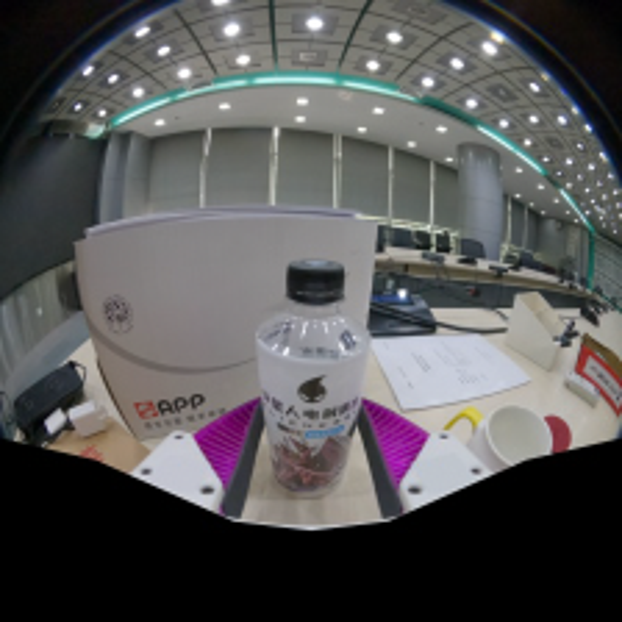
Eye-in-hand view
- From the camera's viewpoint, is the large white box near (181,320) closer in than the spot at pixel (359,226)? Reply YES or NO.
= YES
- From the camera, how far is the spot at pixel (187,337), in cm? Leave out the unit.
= 18.8
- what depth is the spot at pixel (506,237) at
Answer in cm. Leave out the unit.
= 613.1
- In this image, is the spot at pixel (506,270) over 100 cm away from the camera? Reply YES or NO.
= YES
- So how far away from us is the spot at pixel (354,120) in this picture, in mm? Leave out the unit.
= 3408
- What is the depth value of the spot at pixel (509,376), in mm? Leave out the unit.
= 312
